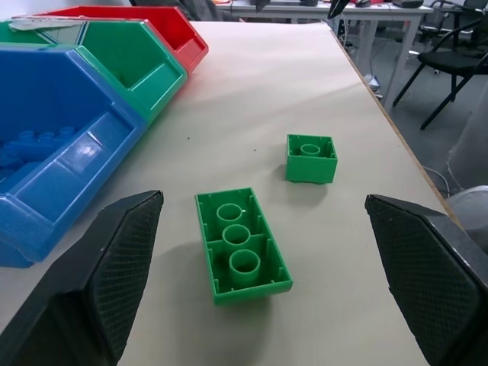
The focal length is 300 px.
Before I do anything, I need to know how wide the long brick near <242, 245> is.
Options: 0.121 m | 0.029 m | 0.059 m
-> 0.029 m
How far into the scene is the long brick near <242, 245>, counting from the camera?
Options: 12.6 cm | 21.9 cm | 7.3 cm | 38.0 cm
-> 12.6 cm
